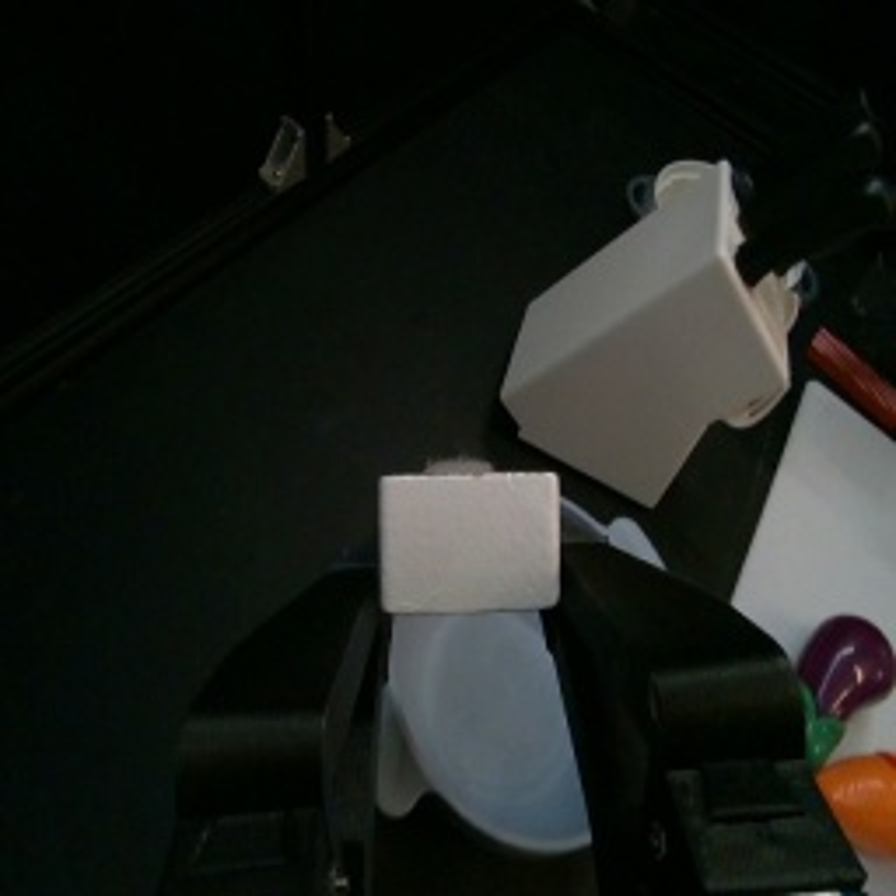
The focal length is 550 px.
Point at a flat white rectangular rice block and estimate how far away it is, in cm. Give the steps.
Location: (467, 547)
Edge pixels: (379, 544), (558, 544)
Apparent size = 558 - 379 = 179 px
Actual size ≈ 3.4 cm
Distance from the camera = focal length · actual size / apparent size = 550 · 3.4 / 179 = 10.4 cm
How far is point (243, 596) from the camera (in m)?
0.300
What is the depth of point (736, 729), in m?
0.071
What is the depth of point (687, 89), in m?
0.650
